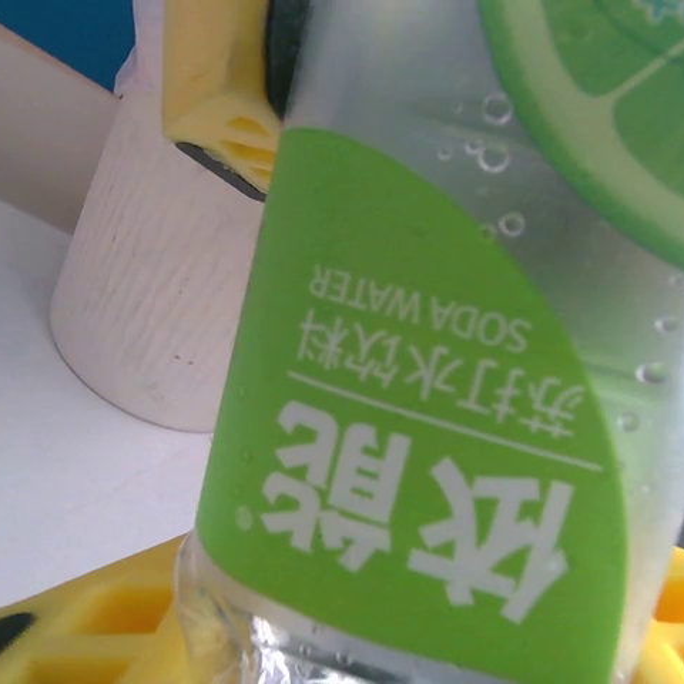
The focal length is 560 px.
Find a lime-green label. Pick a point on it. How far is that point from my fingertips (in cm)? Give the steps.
Where the fingertips would meet: at (404, 549), depth ≈ 9.4 cm
Lime-green label: at (412, 483), depth ≈ 5.3 cm
Forward = object depth − fingertip depth = 5.3 − 9.4 = -4.1 cm
Right of the fingertips ≈ 0.0 cm
Down from the fingertips ≈ -2.1 cm
Straight-line distance = √(forward² + right² + down²) = √((-4.1)² + 0.0² + (-2.1)²) = 4.6 cm
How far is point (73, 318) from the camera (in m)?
0.439
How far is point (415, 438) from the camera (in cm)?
5.3
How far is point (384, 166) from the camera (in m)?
0.049
